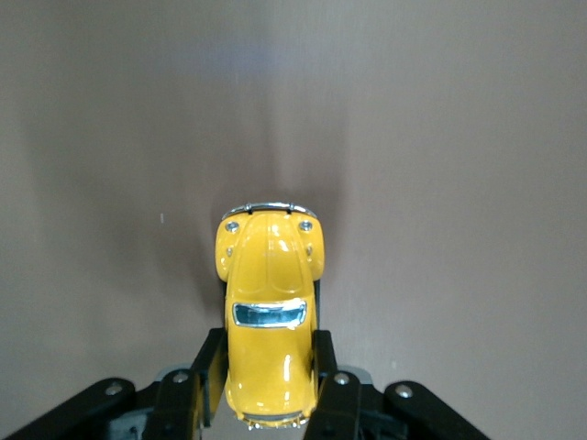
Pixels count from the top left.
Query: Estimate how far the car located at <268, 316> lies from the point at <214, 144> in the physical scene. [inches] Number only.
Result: 3.0
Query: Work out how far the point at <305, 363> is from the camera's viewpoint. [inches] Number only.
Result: 5.8
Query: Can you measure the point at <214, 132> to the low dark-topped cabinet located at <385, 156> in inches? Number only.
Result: low dark-topped cabinet not found
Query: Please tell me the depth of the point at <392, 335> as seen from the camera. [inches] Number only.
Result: 7.1
